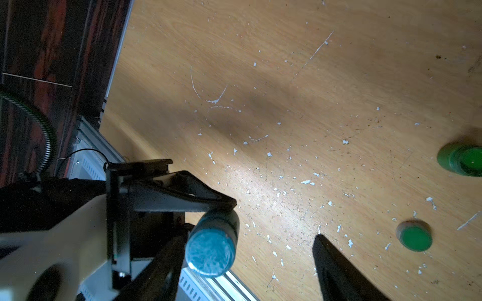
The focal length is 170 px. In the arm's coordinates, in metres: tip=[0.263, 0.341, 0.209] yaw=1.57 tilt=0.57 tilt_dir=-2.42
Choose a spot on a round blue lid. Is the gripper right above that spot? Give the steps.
Round blue lid: at (209, 247)
Spot straight below the gripper: (292, 176)
Gap right in the picture ~ -0.024 m
Gap up in the picture ~ -0.007 m
Picture right, in the arm's axes = (cos(yaw), sin(yaw)) = (cos(1.57), sin(1.57)) = (0.001, 1.000)
Picture up, in the arm's axes = (-sin(yaw), cos(yaw)) = (-1.000, 0.001)
Move = gap right * picture right + gap up * picture up = -0.024 * (0.001, 1.000) + (-0.007) * (-1.000, 0.001) = (0.007, -0.024) m
Goal = tip + move = (0.263, 0.341) + (0.007, -0.024) = (0.270, 0.317) m
Distance to move = sqrt(0.007**2 + (-0.024)**2) = 0.025 m
Lined up (within 0.02 m)? 0.025 >= 0.02, so no
